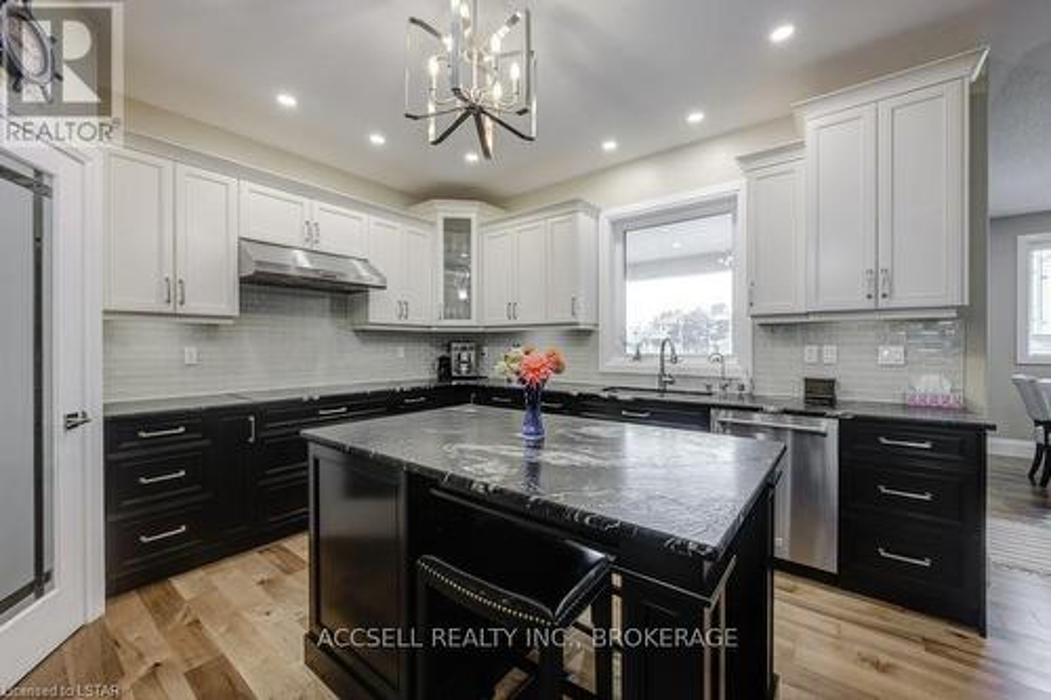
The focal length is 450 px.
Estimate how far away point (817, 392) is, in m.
2.85
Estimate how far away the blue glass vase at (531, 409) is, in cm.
177.3
